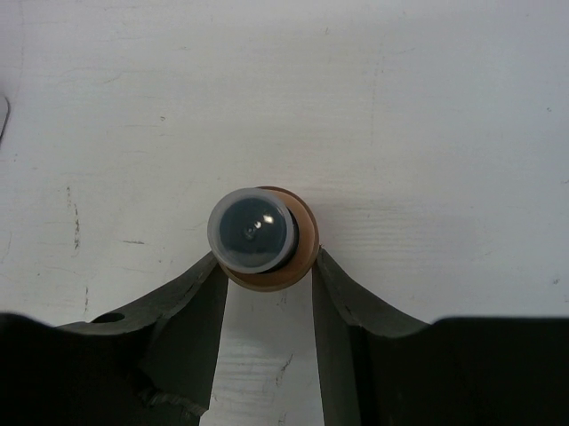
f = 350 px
shallower of the spot at pixel (284,302) and the tan dark-capped bottle @ (260,238) = tan dark-capped bottle @ (260,238)
depth of the spot at pixel (427,139) (centimeters) = 16.8
the spot at pixel (55,219) depth value (centimeters) = 18.2
dist the spot at pixel (55,219) to the tan dark-capped bottle @ (260,238) (centimeters) = 14.0
real distance the spot at pixel (334,121) to the spot at pixel (427,139) (centimeters) = 4.6
depth of the spot at pixel (334,121) (centimeters) = 17.3
the spot at pixel (228,144) depth (from camera) (centimeters) = 17.6
depth reading for the spot at pixel (157,24) (centimeters) = 18.4
